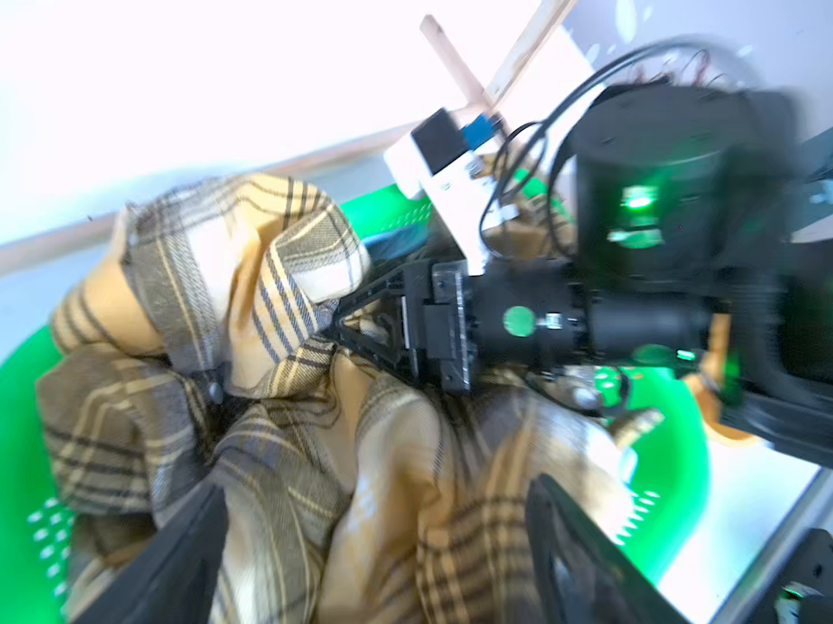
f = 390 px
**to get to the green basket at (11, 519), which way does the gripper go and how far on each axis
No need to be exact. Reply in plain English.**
Your fingertips get to the green basket if you move the hand 15 centimeters to the left, 7 centimeters down and 4 centimeters forward.

